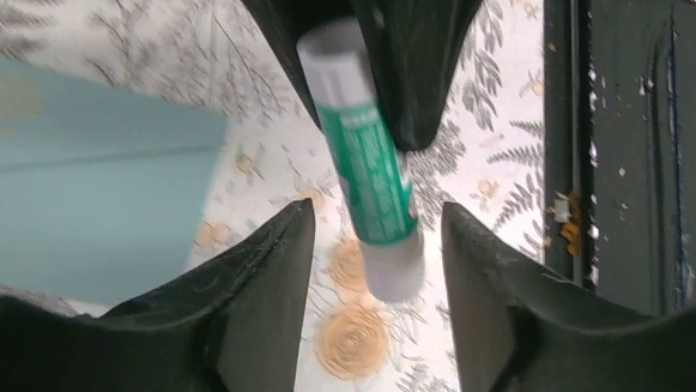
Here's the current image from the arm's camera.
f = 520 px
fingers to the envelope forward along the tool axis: 7.9 centimeters
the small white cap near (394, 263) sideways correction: right: 0.6 centimeters
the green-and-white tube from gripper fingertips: 2.2 centimeters
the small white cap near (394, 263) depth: 15.1 centimeters
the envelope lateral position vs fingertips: left: 17.3 centimeters
